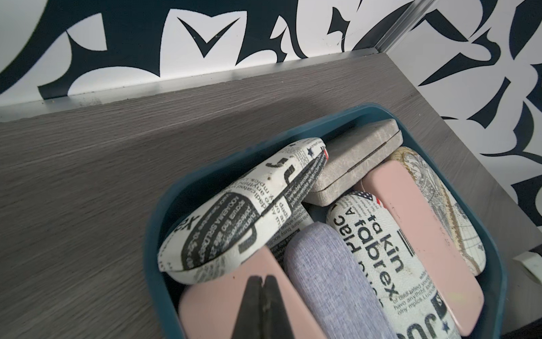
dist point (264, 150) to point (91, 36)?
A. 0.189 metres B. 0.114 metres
A

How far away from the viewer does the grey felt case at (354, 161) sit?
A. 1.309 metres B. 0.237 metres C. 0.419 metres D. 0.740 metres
B

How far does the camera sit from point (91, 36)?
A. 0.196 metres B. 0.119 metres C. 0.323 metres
A

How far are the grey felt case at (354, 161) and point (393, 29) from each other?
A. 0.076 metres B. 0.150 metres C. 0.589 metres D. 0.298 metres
C

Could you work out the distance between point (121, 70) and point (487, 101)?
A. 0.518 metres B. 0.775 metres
B

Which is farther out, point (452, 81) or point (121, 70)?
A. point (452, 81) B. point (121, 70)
A

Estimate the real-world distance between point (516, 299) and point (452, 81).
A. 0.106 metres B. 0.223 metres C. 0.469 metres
C

